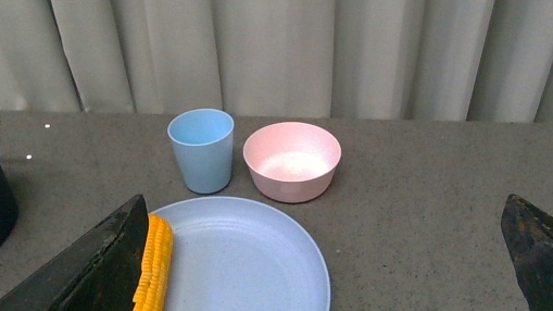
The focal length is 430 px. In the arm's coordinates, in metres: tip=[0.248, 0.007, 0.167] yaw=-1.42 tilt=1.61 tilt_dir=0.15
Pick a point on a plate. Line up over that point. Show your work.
Plate: at (249, 278)
Spot straight below the gripper: below the image
Offset right in the image: about -0.046 m
Offset up in the image: about 0.215 m
Image right, in the arm's axes = (cos(yaw), sin(yaw)) = (cos(-1.42), sin(-1.42)) = (0.150, -0.989)
Image up, in the arm's axes = (-sin(yaw), cos(yaw)) = (0.989, 0.150)
Move = offset right * image right + offset up * image up = -0.046 * (0.150, -0.989) + 0.215 * (0.989, 0.150) = (0.206, 0.078) m
New position = tip + move = (0.248, 0.007) + (0.206, 0.078) = (0.454, 0.085) m
Length of the move = sqrt(0.206^2 + 0.078^2) = 0.220 m
Already lined up (within 0.02 m)? 0.220 >= 0.02, so no
